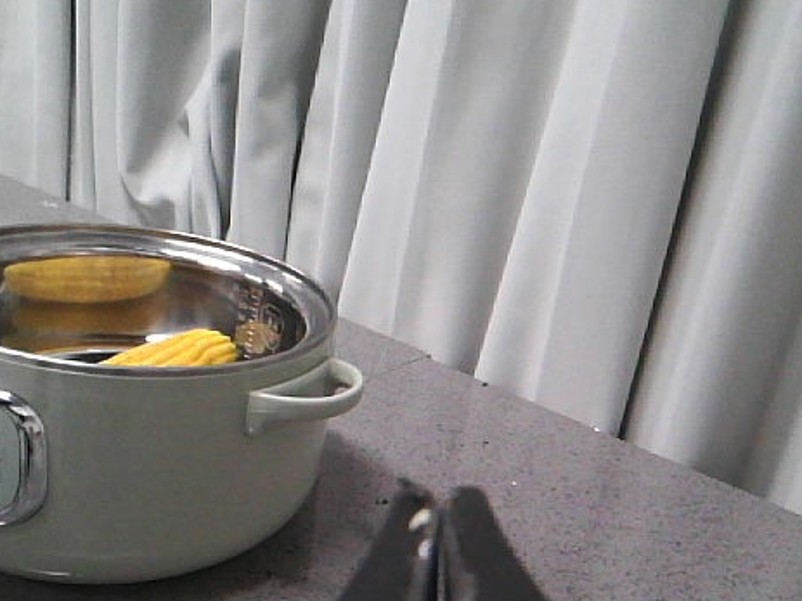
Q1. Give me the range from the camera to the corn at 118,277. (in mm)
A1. 577 millimetres.

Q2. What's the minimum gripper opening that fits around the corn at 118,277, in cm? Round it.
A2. 3 centimetres.

